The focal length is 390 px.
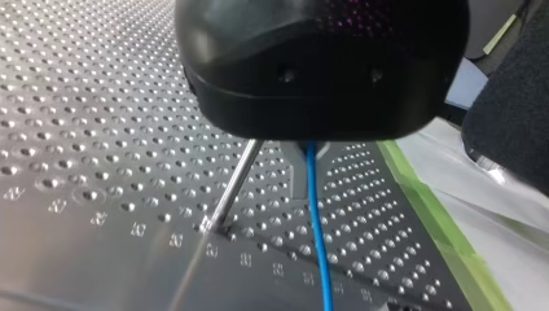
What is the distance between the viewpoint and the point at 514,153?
2.489 feet

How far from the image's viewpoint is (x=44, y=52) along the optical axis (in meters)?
0.32

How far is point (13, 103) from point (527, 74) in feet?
2.69

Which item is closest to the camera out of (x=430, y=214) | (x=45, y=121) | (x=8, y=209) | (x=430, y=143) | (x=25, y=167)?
(x=8, y=209)

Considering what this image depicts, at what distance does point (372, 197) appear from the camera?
0.36 m

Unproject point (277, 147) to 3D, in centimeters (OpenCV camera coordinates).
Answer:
(-0.1, -1.9, 36.4)

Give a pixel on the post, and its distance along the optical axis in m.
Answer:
[235, 180], 0.220 m

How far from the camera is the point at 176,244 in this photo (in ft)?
0.68

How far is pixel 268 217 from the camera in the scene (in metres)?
0.27

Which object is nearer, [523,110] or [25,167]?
[25,167]

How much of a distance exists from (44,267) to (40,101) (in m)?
0.14

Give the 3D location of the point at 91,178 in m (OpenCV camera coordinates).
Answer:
(-0.105, 0.006, 0.222)

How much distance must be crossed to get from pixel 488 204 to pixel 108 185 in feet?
1.57

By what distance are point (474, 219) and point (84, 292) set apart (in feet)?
1.32

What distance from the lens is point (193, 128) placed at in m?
0.33

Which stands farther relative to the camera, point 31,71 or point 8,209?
point 31,71

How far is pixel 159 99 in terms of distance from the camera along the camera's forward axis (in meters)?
0.34

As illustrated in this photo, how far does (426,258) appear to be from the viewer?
31.4 centimetres

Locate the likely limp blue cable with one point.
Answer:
(315, 219)
